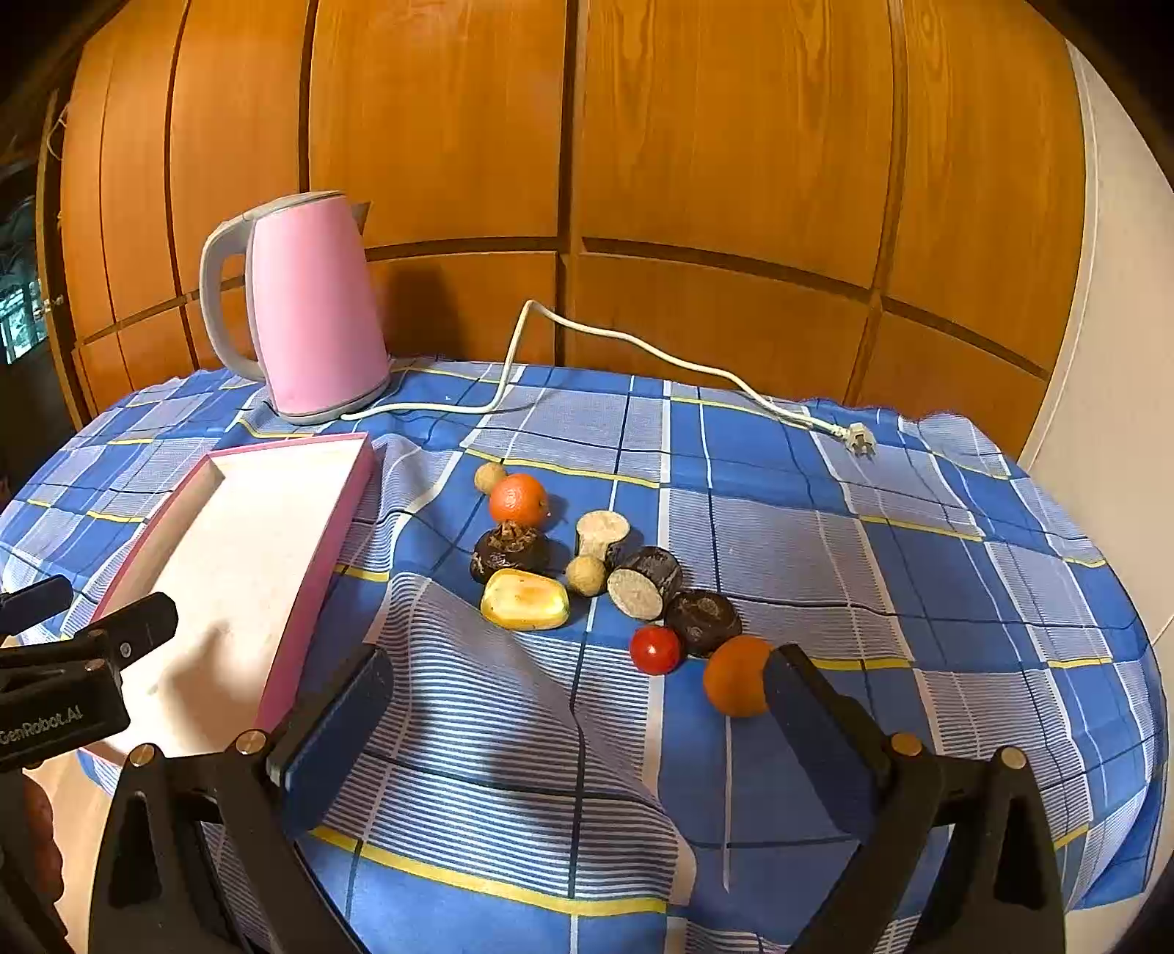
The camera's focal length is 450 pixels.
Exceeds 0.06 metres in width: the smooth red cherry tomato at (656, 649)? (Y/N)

N

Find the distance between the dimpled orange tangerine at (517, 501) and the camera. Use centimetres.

Somewhere near 28.4 centimetres.

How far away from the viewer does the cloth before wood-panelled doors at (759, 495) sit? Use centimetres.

The cloth before wood-panelled doors at (759, 495) sits about 35.3 centimetres away.

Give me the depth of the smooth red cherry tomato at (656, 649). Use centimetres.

Roughly 21.5 centimetres from the viewpoint.

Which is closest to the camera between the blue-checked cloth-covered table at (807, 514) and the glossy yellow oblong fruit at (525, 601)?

The nearer one is the glossy yellow oblong fruit.

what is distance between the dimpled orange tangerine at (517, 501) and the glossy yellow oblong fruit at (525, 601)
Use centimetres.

The distance is about 7.7 centimetres.

